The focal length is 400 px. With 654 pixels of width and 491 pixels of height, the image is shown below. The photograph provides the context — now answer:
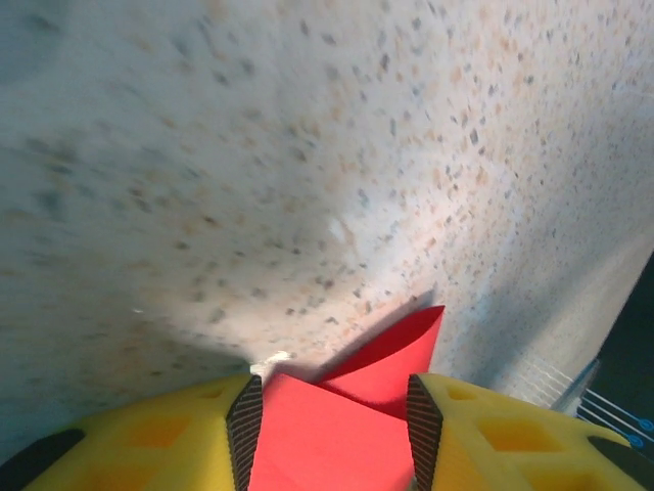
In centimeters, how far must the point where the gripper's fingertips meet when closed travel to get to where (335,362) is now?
2.1

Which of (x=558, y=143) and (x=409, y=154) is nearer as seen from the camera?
(x=409, y=154)

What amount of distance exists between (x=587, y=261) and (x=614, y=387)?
0.489 m

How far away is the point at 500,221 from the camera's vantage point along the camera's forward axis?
0.147m

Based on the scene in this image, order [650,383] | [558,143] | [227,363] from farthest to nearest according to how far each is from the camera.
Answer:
[650,383] > [558,143] > [227,363]

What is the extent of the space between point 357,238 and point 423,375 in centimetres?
3.4

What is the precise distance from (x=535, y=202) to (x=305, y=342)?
0.118m

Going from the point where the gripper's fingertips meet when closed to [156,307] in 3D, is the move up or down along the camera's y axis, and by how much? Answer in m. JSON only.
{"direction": "up", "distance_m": 0.023}

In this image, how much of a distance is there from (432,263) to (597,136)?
11.6 cm

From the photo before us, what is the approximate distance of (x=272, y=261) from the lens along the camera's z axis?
0.081 metres

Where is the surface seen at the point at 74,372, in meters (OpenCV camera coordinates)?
(-0.041, 0.021, 0.064)

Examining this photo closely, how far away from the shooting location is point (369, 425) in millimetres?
125

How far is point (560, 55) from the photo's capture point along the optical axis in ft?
0.407

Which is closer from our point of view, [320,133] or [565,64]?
[320,133]

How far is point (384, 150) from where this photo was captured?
0.089m

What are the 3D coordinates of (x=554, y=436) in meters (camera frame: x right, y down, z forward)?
(0.035, 0.030, 0.061)

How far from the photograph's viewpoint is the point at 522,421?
2.62 inches

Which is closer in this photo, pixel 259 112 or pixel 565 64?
pixel 259 112

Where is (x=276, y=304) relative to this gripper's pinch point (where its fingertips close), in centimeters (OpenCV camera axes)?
(-1.2, -2.1, -0.5)

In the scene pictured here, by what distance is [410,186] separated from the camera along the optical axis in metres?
0.101

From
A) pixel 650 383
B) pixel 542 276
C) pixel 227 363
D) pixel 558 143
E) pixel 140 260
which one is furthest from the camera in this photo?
pixel 650 383

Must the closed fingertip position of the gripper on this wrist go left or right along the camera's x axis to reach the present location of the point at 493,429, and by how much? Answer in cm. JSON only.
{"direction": "right", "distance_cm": 2.7}

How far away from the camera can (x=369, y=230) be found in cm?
9.8

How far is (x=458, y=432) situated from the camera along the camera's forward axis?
0.062 meters

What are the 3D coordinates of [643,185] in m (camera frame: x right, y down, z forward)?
(0.231, -0.043, 0.288)

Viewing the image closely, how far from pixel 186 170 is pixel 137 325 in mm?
28
